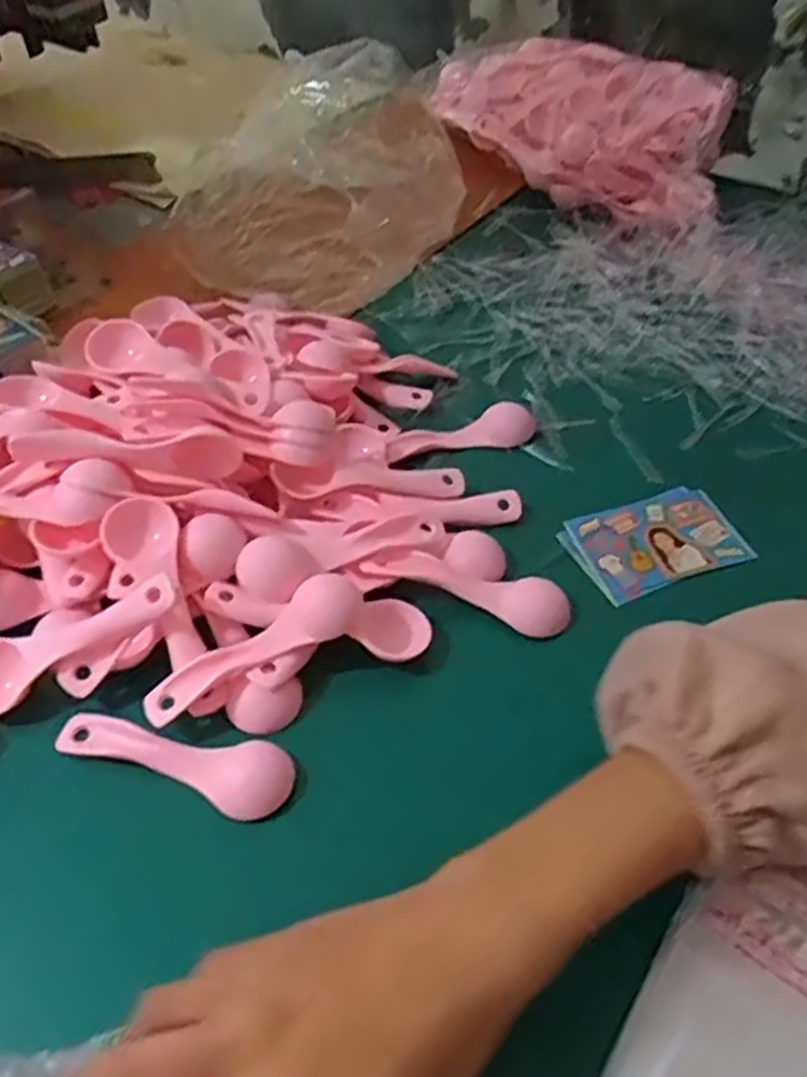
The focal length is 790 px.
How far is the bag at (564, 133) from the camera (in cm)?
74.3
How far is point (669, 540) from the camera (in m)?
0.457
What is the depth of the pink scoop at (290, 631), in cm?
38.0
